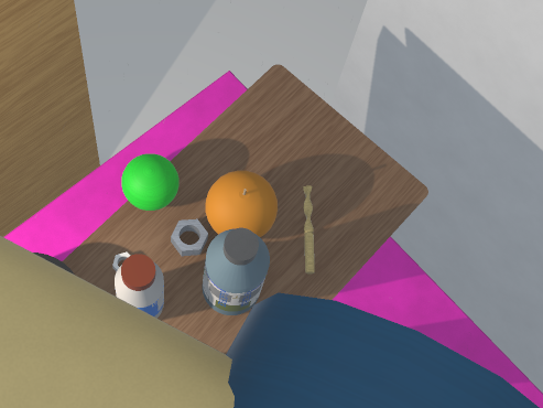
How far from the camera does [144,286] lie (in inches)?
31.54

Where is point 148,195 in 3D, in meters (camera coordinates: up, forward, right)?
(0.008, 0.892, -0.119)

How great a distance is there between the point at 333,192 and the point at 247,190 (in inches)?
4.70

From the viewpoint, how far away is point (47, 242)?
913mm

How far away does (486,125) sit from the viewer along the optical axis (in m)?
1.172

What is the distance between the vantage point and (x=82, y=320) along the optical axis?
8.80 inches

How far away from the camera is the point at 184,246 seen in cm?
90.8

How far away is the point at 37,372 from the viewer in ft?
0.695

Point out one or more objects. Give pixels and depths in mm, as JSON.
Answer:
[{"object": "bottle", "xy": [141, 283], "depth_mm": 799}, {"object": "nut", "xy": [193, 227], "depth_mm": 923}]

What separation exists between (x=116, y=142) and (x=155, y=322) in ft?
5.520

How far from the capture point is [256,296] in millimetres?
873

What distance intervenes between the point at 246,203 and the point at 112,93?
3.658 ft

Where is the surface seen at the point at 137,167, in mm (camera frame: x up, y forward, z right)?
(36, 894, -130)

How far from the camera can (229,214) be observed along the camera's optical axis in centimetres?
88.0
